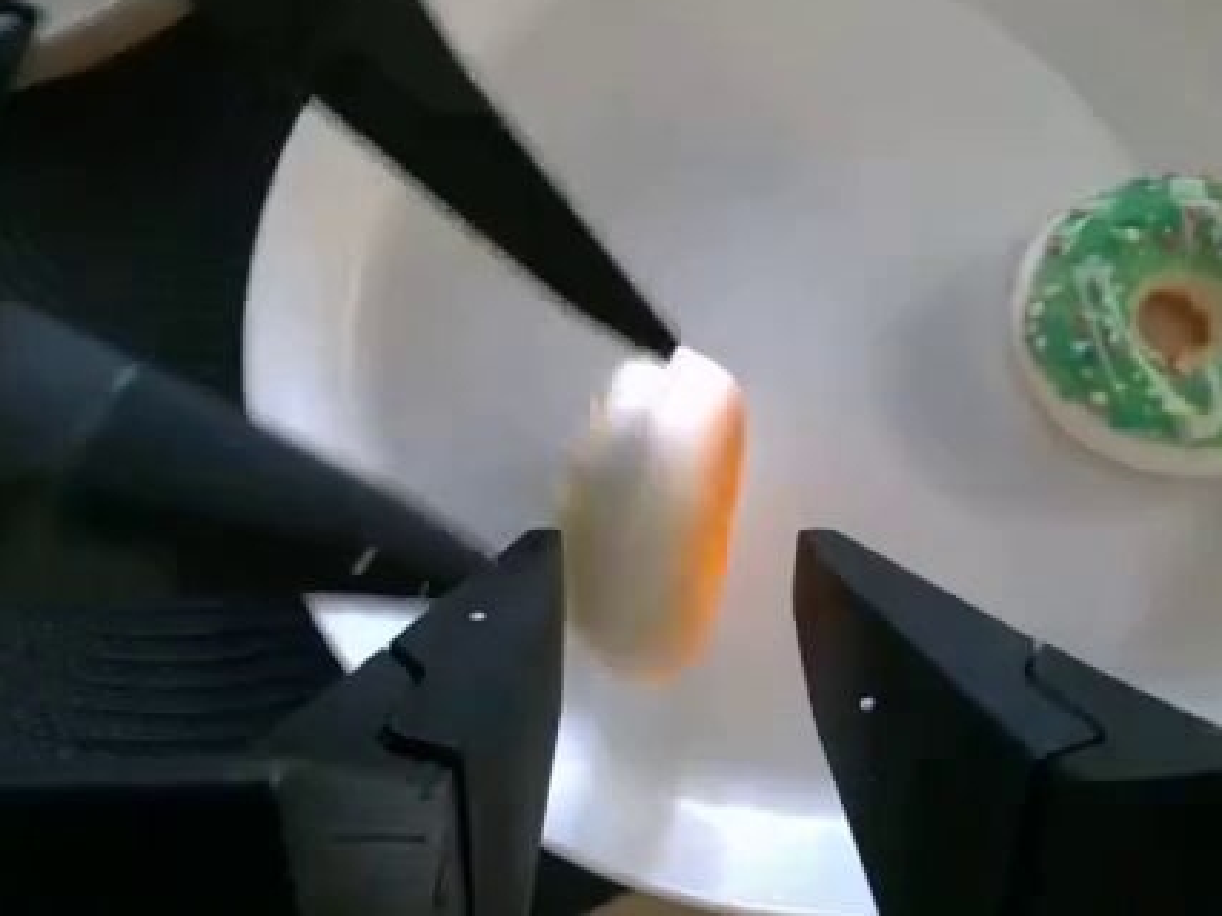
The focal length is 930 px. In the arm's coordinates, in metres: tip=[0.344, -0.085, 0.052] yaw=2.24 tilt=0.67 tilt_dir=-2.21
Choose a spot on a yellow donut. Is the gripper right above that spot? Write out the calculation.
Yellow donut: pixel (656, 508)
Where the gripper would land: (707, 581)
Error right in the picture ≈ -0.005 m
Error up in the picture ≈ 0.009 m
Picture right, in the arm's axes = (cos(yaw), sin(yaw)) = (cos(2.24), sin(2.24)) = (-0.620, 0.784)
Picture up, in the arm's axes = (-sin(yaw), cos(yaw)) = (-0.784, -0.620)
Move = error right · picture right + error up · picture up = -0.005 · (-0.620, 0.784) + 0.009 · (-0.784, -0.620) = (-0.004, -0.009) m
Target = tip + move = (0.344, -0.085) + (-0.004, -0.009) = (0.340, -0.094) m
Length of the move = √((-0.004)² + (-0.009)²) = 0.010 m
Lined up (within 0.02 m)? 0.010 < 0.02, so yes
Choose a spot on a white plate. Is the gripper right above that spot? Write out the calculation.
White plate: pixel (877, 61)
Where the gripper would land: (707, 581)
Error right in the picture ≈ 0.033 m
Error up in the picture ≈ 0.104 m
Picture right, in the arm's axes = (cos(yaw), sin(yaw)) = (cos(2.24), sin(2.24)) = (-0.620, 0.784)
Picture up, in the arm's axes = (-sin(yaw), cos(yaw)) = (-0.784, -0.620)
Move = error right · picture right + error up · picture up = 0.033 · (-0.620, 0.784) + 0.104 · (-0.784, -0.620) = (-0.102, -0.039) m
Target = tip + move = (0.344, -0.085) + (-0.102, -0.039) = (0.242, -0.124) m
Length of the move = √((-0.102)² + (-0.039)²) = 0.109 m
Lined up (within 0.02 m)? 0.109 ≥ 0.02, so no
